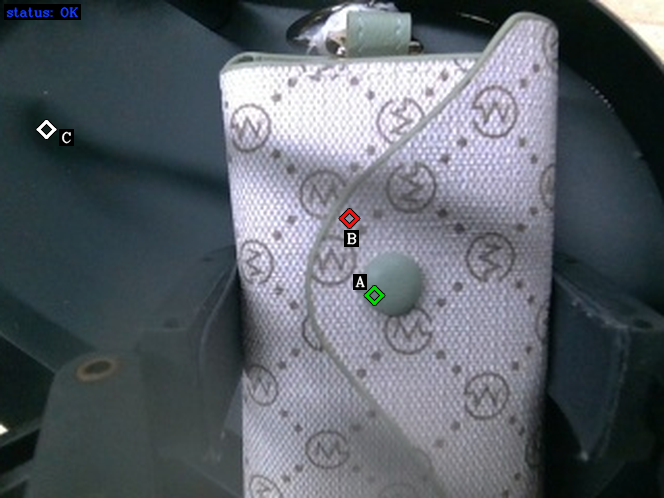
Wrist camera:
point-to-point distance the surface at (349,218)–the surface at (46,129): 16.2 cm
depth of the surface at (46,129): 18.0 cm
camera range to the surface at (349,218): 7.4 cm
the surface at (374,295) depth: 7.4 cm
